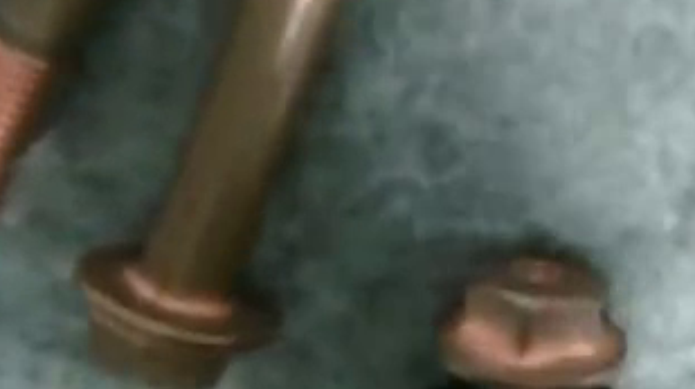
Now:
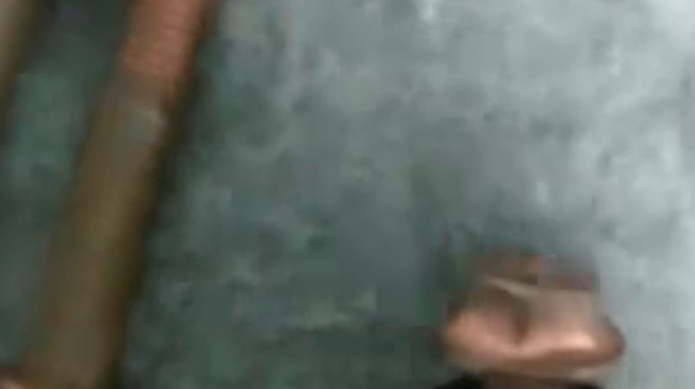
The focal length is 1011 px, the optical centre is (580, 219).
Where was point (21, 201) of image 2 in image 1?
[147, 64]
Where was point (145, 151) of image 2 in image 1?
[312, 27]
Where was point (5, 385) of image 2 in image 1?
[127, 278]
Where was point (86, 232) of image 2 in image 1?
[237, 114]
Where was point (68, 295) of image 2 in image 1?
[211, 183]
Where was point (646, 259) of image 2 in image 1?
out of view
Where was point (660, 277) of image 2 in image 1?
out of view
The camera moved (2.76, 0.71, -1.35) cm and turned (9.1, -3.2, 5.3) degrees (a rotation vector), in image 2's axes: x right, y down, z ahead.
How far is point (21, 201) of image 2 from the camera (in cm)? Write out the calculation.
Match in image 1: (147, 64)
Lens distortion: small
With the camera's turn undone = (147, 64) rotated by (-9.1, 3.2, -5.3) degrees = (211, 264)
Parallax in x = 211 - 21 = 190 px
Pixels from centre = 211 - 580 = -369 px
Depth = (focal length · move right - pixels from centre · move ahead) / parallax = (1011 · 2.76 - (-369) · (-1.35)) / 190 = (2790.36 - 498.15) / 190 = 2292.21 / 190 = 12.1 cm
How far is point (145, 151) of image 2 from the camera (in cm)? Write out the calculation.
Match in image 1: (312, 27)
Lens distortion: small
With the camera's turn undone = (312, 27) rotated by (-9.1, 3.2, -5.3) degrees = (366, 213)
Parallax in x = 366 - 145 = 221 px
Pixels from centre = 366 - 580 = -214 px
Depth = (focal length · move right - pixels from centre · move ahead) / parallax = (1011 · 2.76 - (-214) · (-1.35)) / 221 = (2790.36 - 288.9) / 221 = 2501.46 / 221 = 11.3 cm
